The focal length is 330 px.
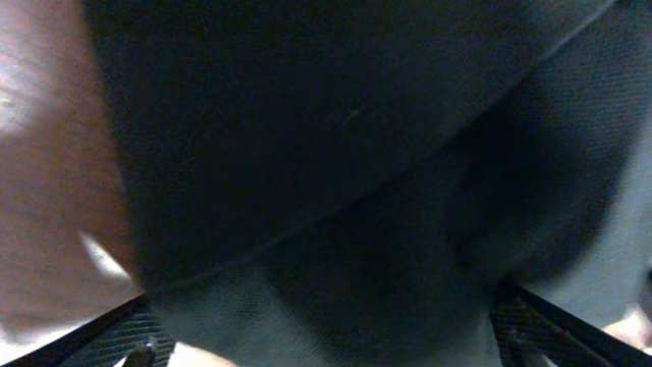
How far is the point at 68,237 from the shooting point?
0.079 meters

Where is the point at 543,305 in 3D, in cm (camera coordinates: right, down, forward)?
(5.0, 2.8, 7.6)

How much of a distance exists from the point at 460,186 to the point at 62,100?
3.68 inches

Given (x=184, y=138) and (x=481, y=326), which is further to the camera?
(x=481, y=326)

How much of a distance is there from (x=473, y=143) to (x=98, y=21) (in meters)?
0.087

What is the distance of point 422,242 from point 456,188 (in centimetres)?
1.7

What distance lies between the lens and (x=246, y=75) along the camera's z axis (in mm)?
72

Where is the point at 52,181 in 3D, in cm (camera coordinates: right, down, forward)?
(-6.2, 0.0, 7.3)

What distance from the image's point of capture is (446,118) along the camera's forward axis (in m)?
0.078

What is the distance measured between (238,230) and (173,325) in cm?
3.5

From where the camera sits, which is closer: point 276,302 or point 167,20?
point 167,20

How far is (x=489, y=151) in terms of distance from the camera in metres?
0.083

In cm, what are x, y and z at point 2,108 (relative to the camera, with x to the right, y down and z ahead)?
(-6.5, -1.5, 6.5)

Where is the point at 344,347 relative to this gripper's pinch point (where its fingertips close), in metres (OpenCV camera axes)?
(0.006, 0.014, 0.001)

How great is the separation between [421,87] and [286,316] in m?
0.069

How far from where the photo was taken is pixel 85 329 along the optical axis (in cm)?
6.6

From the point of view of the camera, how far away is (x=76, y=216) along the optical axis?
0.078m

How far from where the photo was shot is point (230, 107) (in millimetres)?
74

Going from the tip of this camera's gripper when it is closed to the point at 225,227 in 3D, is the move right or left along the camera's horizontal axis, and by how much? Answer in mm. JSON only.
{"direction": "left", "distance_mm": 25}

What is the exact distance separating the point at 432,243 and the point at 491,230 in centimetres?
1.7

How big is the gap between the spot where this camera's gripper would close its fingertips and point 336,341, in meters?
0.012

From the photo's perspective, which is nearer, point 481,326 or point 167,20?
point 167,20

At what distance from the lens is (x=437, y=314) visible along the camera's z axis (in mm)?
95

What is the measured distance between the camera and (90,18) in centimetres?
6.6
